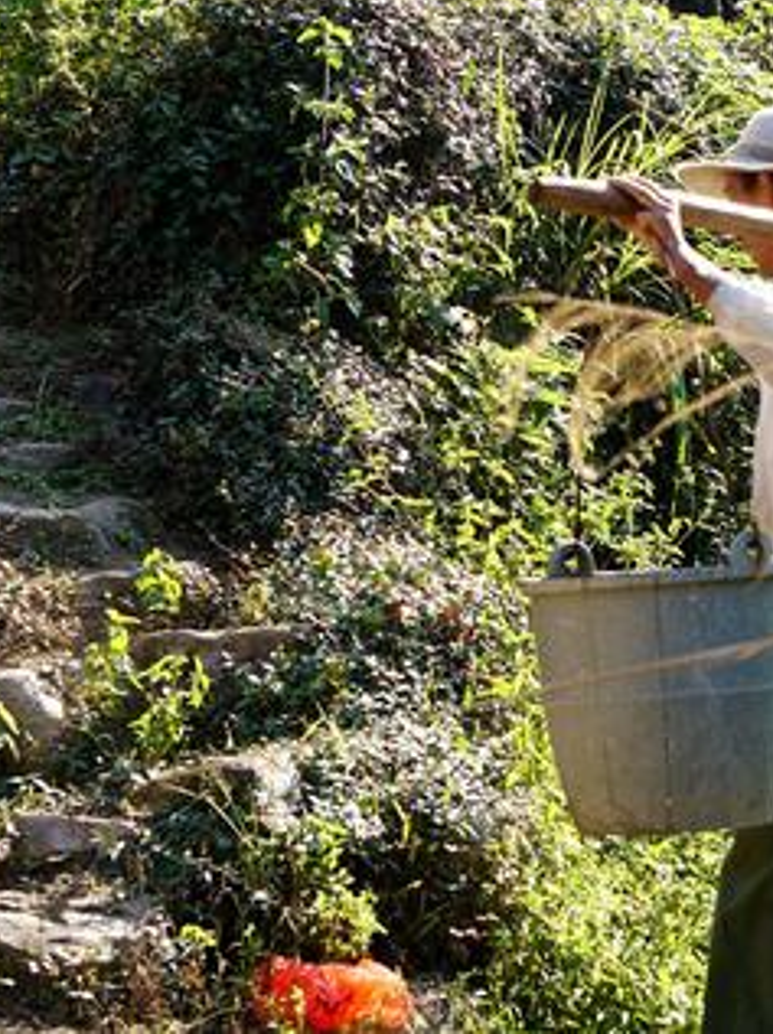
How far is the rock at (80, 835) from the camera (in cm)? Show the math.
Edges: (9, 829), (136, 829)
Actual size: about 27.8 cm
Size in pixels = 136 - 9 = 127 px
Focal length: about 3190 px
Distance from the camera = focal length * actual size / size in pixels = 3190 * 27.8 / 127 = 698.3 cm
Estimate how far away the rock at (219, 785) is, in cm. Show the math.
Edges: (137, 786), (297, 801)
Actual size: about 35.3 cm
Size in pixels = sqrt((297 - 137)^2 + (801 - 786)^2) = 161 px
Distance from the camera = focal length * actual size / size in pixels = 3190 * 35.3 / 161 = 699.4 cm
